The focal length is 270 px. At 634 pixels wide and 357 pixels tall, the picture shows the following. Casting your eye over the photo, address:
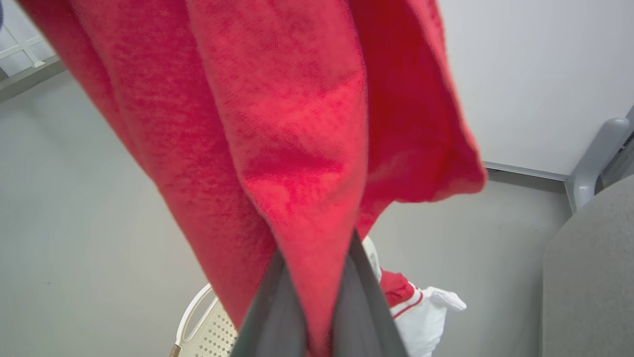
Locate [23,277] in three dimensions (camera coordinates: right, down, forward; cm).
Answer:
(-81.7, 27.7, 71.1)

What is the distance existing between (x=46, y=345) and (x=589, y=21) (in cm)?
123.3

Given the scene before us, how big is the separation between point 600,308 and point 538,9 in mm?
449

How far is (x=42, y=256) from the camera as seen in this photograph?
75.4cm

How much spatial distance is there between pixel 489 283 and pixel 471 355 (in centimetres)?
14.7

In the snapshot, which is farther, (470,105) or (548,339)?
(470,105)

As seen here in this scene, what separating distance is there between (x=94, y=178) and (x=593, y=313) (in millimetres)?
1340

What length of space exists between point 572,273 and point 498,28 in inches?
16.19

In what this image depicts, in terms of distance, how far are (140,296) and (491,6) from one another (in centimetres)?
93.2

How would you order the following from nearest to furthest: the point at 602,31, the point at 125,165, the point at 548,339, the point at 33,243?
the point at 548,339
the point at 602,31
the point at 33,243
the point at 125,165

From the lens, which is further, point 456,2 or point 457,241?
point 457,241

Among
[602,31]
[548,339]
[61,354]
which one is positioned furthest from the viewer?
[61,354]

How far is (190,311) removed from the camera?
0.407 m

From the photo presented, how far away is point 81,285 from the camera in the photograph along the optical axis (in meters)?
0.666

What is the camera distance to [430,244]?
60.9 centimetres

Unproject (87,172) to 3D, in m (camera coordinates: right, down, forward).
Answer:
(-0.884, -0.024, 1.018)

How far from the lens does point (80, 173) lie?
1021mm

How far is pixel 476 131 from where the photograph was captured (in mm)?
607

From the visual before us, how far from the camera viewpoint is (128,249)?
727 mm

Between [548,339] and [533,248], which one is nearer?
[548,339]

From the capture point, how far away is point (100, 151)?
1106 millimetres

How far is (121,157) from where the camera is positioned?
1043 millimetres

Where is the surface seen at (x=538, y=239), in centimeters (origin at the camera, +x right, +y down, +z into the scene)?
(49.4, 13.7, 57.5)
